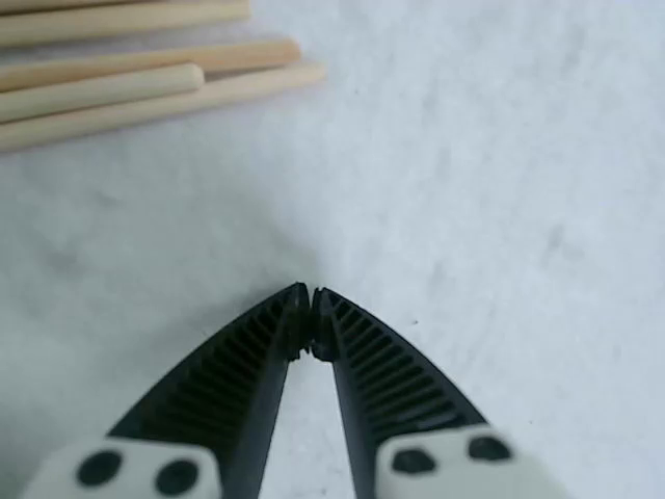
Q: Please verify whether the lens is less than 30 cm from the spot at pixel (633, 391).
A: Yes.
Q: Which is further off, the spot at pixel (201, 110) or the spot at pixel (179, 399)?
A: The spot at pixel (201, 110).
Q: How far does the spot at pixel (367, 46) lie from the point of view of this shot? (in cm) Roughly is fine.
A: 14 cm.
Q: How far do you reckon the spot at pixel (633, 391) is from the spot at pixel (179, 399)? (in cm) Roughly is fine.
A: 19 cm.
Q: What's the distance to the spot at pixel (591, 359) from the camera position? (in cm) Roughly is fine.
A: 18 cm.
